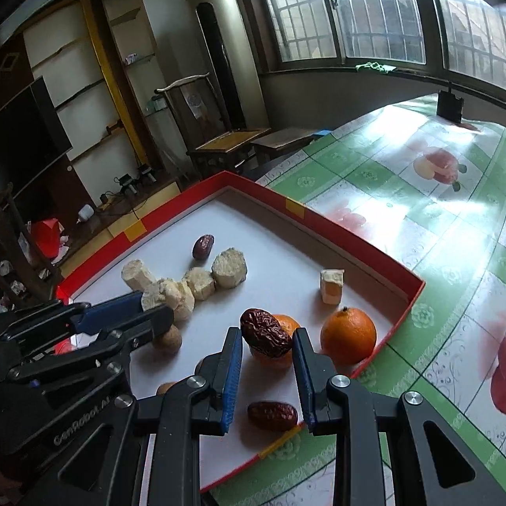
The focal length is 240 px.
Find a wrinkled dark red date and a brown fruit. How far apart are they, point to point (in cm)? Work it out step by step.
Wrinkled dark red date: at (263, 332), depth ≈ 11.3 cm
Brown fruit: at (272, 416), depth ≈ 11.3 cm
Difference across the image ≈ 4.8 cm
Depth difference = 11.3 - 11.3 = 0.0 cm
Total distance = √(difference across the image² + depth difference²) = √(4.8² + 0.0²) = 4.8 cm
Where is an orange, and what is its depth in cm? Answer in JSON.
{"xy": [349, 332], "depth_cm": 12.4}
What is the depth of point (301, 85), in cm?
131.2
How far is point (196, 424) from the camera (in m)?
0.064
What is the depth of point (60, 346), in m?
0.161
